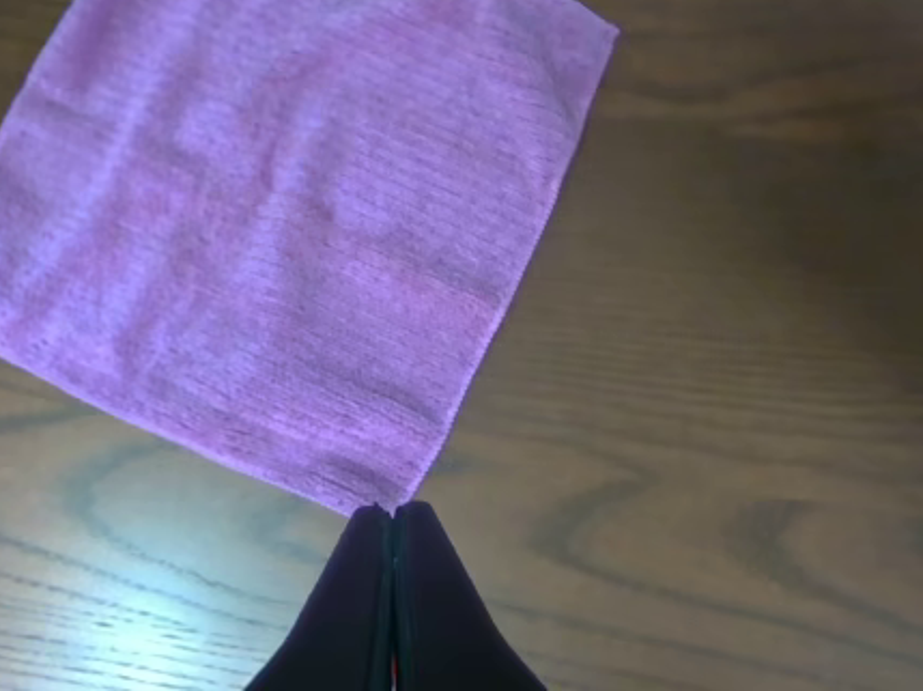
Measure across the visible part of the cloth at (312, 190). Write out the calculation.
True size ≈ 29.0 cm
Edge pixels: (38, 62), (515, 285)
Size in the image = √((515 - 38)² + (285 - 62)²) = 527 px
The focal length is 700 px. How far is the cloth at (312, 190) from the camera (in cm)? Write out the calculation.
Depth = focal length × true size / size in the image = 700 × 29.0 / 527 = 38.5 cm
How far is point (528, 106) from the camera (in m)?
0.36
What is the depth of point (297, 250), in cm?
35.8
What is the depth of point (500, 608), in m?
0.33
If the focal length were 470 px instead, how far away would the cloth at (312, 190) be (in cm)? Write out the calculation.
Depth = focal length × true size / size in the image = 470 × 29.0 / 527 = 25.9 cm
